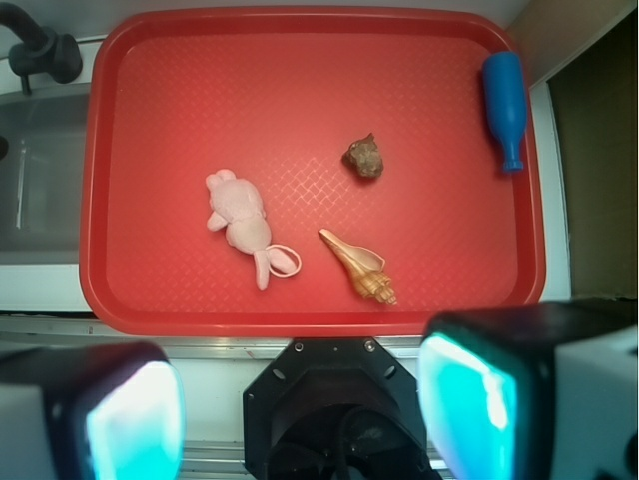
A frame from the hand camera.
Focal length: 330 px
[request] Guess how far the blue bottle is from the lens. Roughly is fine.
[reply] 282 mm
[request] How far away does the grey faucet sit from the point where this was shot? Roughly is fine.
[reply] 261 mm
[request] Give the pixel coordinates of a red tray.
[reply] 181,91
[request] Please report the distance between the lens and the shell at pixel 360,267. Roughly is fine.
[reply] 272 mm
